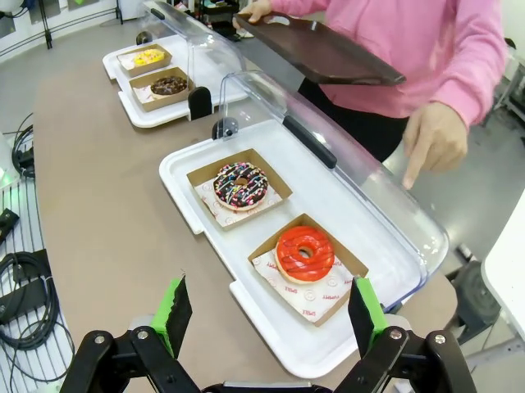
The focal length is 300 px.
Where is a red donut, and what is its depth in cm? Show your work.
Position in the image: (307, 241)
Endpoints: (276, 254), (334, 254)
Apparent size = 334 - 276 = 58 px
True size: about 8.9 cm
Distance from the camera = focal length * true size / apparent size = 300 * 8.9 / 58 = 46.0 cm
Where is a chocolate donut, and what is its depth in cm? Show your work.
Position in the image: (241, 183)
Endpoints: (213, 186), (267, 186)
Apparent size = 267 - 213 = 54 px
True size: about 9.2 cm
Distance from the camera = focal length * true size / apparent size = 300 * 9.2 / 54 = 51.1 cm
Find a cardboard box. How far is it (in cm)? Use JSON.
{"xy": [205, 173], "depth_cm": 52.7}
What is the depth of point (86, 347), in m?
0.079
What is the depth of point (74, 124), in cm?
61.2
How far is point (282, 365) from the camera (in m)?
0.372
